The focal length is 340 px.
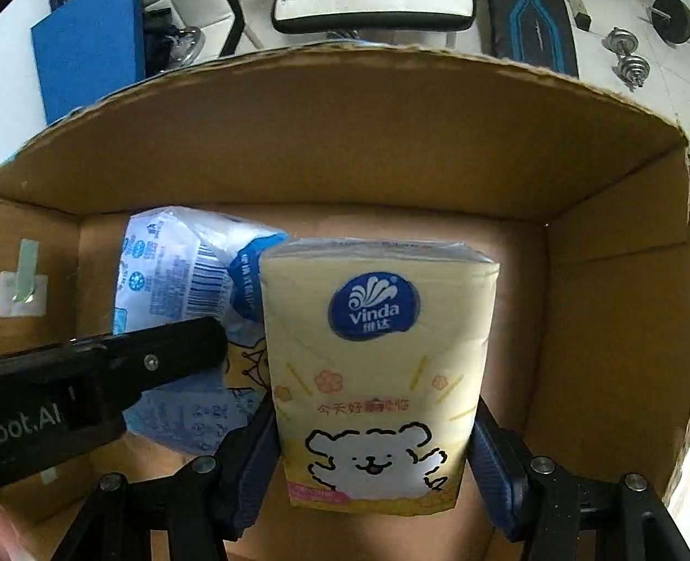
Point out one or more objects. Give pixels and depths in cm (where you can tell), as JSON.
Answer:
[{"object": "blue pack", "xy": [183, 273], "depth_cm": 11.5}, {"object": "box", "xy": [622, 290], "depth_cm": 8.2}, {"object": "yellow Vinda tissue pack", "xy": [380, 366], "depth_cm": 8.3}, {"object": "blue panel", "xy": [95, 43]}]

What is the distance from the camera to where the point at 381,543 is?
0.15 m

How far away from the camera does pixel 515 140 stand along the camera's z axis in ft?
0.28

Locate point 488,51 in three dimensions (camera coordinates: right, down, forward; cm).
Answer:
(44.1, -76.3, 84.0)

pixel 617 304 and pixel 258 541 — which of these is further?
pixel 258 541

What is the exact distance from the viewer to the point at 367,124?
0.09m

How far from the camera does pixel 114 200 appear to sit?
0.17 m

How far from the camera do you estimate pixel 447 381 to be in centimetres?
8.2

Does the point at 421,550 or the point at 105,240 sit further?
the point at 105,240

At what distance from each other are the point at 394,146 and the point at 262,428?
3.74 inches

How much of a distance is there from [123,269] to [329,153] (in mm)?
89

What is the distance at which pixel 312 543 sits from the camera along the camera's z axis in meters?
0.16

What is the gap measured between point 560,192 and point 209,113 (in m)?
0.12

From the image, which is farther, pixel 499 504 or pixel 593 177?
pixel 593 177

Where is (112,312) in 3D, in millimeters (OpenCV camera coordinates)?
(-162, 17, 193)

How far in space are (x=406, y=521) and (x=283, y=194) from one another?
0.620 ft

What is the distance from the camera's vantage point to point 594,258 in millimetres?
101

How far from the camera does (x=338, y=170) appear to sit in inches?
4.96
